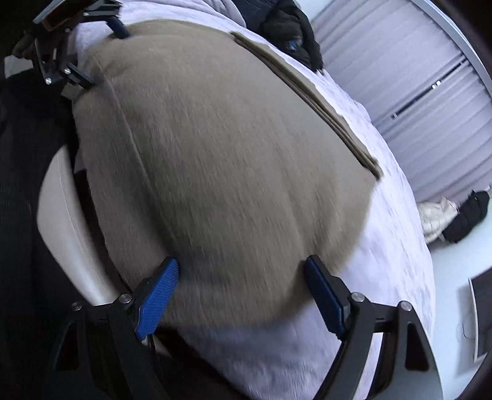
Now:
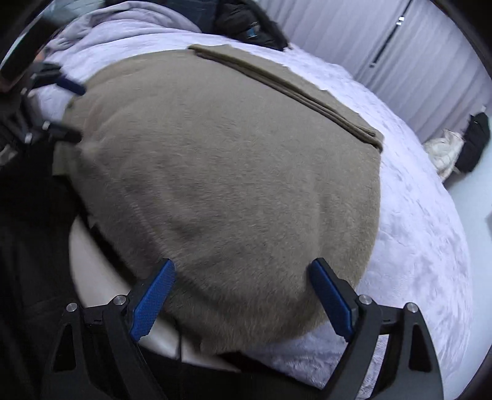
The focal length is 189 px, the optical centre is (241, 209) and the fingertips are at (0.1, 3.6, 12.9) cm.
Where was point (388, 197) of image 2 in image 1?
[375, 219]
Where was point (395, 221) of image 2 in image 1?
[378, 241]
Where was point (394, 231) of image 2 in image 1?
[375, 248]
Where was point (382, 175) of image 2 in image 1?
[373, 200]
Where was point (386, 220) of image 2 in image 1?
[370, 235]
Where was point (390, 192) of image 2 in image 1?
[377, 217]
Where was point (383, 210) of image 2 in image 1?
[368, 226]
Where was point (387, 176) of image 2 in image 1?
[378, 204]
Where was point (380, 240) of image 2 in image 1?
[360, 250]
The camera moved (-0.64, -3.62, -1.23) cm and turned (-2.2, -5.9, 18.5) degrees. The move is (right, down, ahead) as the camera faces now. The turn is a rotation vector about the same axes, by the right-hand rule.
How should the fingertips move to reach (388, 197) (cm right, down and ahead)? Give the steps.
Match in image 1: (375, 219)
Lens distortion: too large to triangulate
Estimated depth ≈ 19.0 cm
Right of the camera ≈ 19.1 cm
Down from the camera ≈ -1.6 cm
From the fingertips = (right, down, depth) - fingertips = (19.1, -1.6, 19.0) - (0.1, 3.6, 12.9) = (19.0, -5.2, 6.1) cm
Between the fingers? no
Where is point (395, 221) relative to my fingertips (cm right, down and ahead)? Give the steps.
Match in image 1: (378, 241)
Lens distortion: too large to triangulate
Estimated depth ≈ 16.7 cm
Right of the camera ≈ 18.1 cm
Down from the camera ≈ 1.3 cm
From the fingertips = (right, down, depth) - fingertips = (18.1, 1.3, 16.7) - (0.1, 3.6, 12.9) = (18.0, -2.3, 3.8) cm
Between the fingers? no
